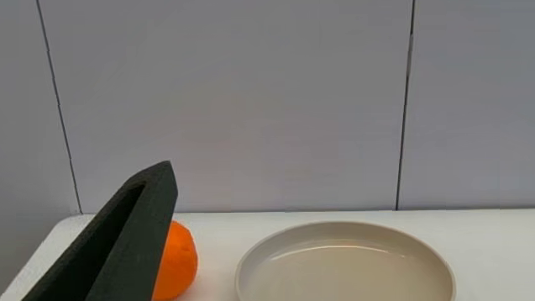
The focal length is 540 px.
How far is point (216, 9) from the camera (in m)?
0.570
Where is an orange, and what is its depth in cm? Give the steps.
Location: (175, 275)
Endpoints: (170, 299), (188, 230)
Apparent span = sqrt((188 - 170)^2 + (299 - 230)^2) = 71 px
True span: about 6.8 cm
Distance = focal length * true span / apparent span = 540 * 6.8 / 71 = 51.7 cm
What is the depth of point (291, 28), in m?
0.586
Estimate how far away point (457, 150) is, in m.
0.679
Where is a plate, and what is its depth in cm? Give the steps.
Location: (343, 283)
Endpoints: (237, 293), (453, 293)
Apparent span = 453 - 237 = 216 px
True span: about 20.4 cm
Distance = focal length * true span / apparent span = 540 * 20.4 / 216 = 51.0 cm
